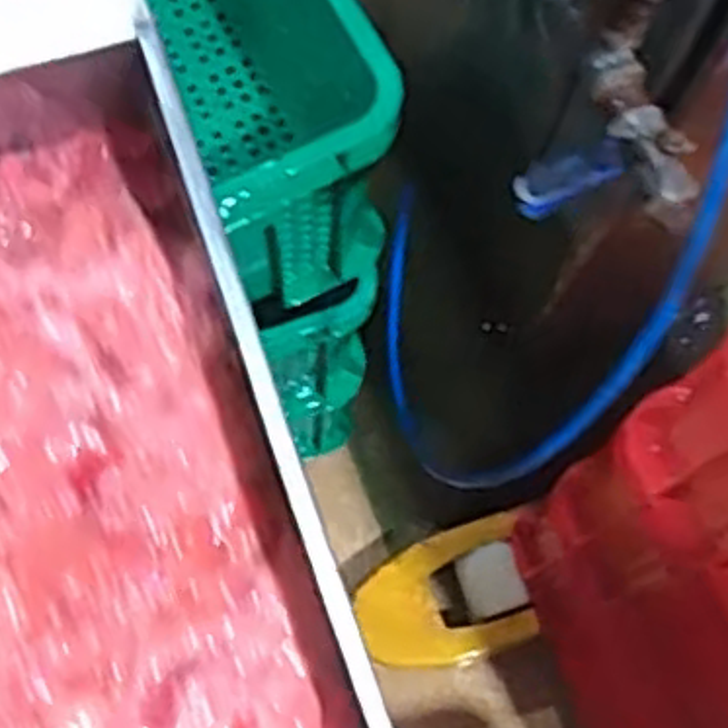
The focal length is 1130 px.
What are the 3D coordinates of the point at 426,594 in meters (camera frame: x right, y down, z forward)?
(0.076, 0.285, 1.390)

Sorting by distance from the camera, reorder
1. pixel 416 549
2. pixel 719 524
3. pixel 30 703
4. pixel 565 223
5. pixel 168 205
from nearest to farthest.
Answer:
pixel 30 703
pixel 168 205
pixel 719 524
pixel 565 223
pixel 416 549

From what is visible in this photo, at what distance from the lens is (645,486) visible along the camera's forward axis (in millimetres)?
955

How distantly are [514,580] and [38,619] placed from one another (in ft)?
2.838

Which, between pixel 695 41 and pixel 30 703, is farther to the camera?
pixel 695 41

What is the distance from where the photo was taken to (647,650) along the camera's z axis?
1140mm

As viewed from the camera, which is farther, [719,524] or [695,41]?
[719,524]

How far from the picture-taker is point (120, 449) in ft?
2.133

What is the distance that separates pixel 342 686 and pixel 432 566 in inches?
29.23

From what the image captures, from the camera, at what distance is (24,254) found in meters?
0.661

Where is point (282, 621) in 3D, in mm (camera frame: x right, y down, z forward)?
(-49, 152, 658)

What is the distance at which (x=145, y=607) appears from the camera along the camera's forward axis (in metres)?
0.638

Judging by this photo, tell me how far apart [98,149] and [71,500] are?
222mm

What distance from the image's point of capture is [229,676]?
649 millimetres

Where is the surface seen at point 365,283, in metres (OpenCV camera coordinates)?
(0.001, -0.075, 1.072)

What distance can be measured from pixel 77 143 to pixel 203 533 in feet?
0.842

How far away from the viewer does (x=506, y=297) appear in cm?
143.2

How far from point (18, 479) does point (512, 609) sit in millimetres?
875

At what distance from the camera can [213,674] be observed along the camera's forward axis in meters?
0.646

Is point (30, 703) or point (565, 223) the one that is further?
point (565, 223)

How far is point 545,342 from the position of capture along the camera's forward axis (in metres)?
1.431

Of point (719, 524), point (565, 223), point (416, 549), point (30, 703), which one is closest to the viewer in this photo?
point (30, 703)

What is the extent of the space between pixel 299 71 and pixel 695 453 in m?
0.508
